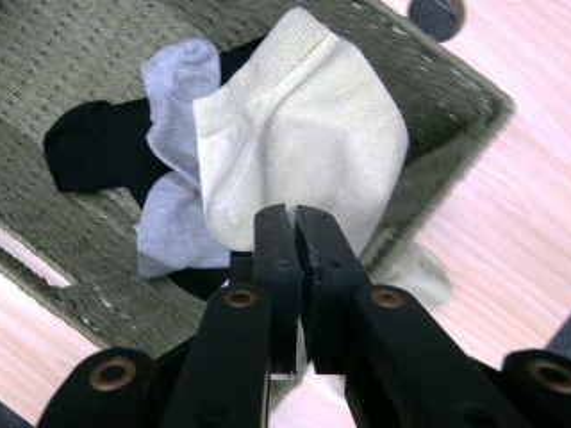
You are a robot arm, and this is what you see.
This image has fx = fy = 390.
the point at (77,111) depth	314 mm
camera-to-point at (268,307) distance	71 mm
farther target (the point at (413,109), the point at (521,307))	The point at (521,307)
